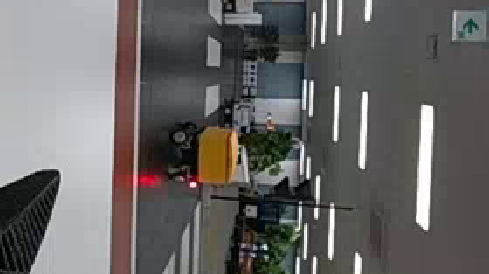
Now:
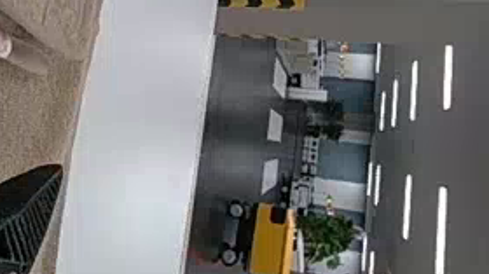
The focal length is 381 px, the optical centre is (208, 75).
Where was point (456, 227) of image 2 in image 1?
[375, 124]
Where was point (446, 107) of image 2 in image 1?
[367, 20]
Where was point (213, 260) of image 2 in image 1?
[164, 180]
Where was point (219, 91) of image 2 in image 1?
[154, 22]
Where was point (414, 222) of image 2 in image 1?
[342, 126]
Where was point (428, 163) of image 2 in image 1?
[353, 73]
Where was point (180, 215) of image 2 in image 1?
[105, 99]
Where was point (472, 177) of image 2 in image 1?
[388, 79]
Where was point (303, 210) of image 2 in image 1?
[245, 128]
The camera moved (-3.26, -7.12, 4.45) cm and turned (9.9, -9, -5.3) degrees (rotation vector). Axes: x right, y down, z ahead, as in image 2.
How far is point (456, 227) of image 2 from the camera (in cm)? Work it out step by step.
In image 1: (375, 124)
Lens distortion: small
Corrected for the turn = (375, 124) rotated by (-9.9, 9, 5.3) degrees = (453, 222)
Shift in y = 222 - 227 = -5 px, too small to triangulate
Depth by eye ~ 489.9 cm
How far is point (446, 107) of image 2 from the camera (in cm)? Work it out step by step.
In image 1: (367, 20)
Lens distortion: small
Corrected for the turn = (367, 20) rotated by (-9.9, 9, 5.3) degrees = (443, 103)
Shift in y = 103 - 107 = -4 px, too small to triangulate
Depth by eye ~ 580.6 cm
